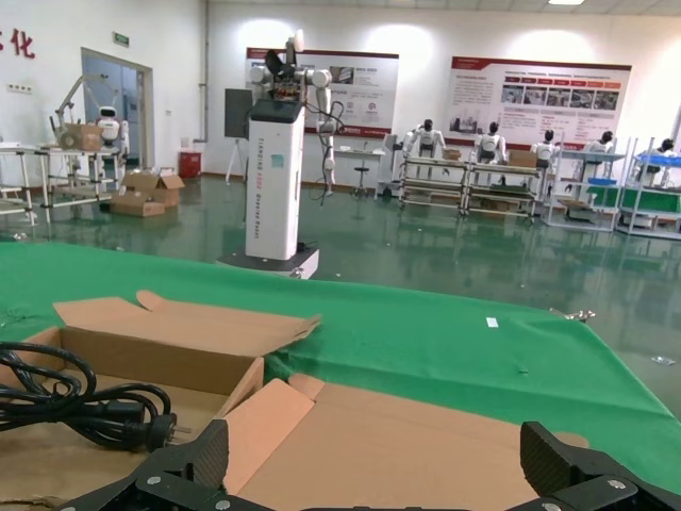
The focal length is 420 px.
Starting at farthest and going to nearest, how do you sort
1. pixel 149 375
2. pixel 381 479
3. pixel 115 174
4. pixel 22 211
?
pixel 115 174 → pixel 22 211 → pixel 149 375 → pixel 381 479

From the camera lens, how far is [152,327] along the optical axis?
55.0 cm

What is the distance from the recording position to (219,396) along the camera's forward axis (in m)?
0.462

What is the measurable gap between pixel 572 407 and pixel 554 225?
564.7 centimetres

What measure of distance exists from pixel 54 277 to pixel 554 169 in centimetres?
603.2

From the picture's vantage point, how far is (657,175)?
201.06 inches

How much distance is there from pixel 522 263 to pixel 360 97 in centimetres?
370.5

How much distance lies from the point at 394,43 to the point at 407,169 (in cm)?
191.5

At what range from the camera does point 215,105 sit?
6.770 m

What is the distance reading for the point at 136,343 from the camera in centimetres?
47.0

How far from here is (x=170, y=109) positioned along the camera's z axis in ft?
20.978

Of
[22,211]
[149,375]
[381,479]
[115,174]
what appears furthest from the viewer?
[115,174]

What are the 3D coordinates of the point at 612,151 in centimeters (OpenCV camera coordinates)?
(362.2, -143.0, 554.5)

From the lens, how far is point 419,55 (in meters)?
6.051

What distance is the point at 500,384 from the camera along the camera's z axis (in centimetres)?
51.8

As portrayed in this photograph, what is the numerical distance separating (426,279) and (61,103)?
4.770 m

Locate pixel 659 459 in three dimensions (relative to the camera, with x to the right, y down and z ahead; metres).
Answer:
(0.313, 0.199, 0.408)

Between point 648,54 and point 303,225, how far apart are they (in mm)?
5204

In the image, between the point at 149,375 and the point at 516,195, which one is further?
the point at 516,195

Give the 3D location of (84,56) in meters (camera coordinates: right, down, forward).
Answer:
(-3.236, -2.521, 5.165)

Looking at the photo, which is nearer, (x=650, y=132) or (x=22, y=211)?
(x=22, y=211)

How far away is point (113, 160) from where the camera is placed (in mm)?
5167

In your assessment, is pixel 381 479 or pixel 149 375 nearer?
pixel 381 479
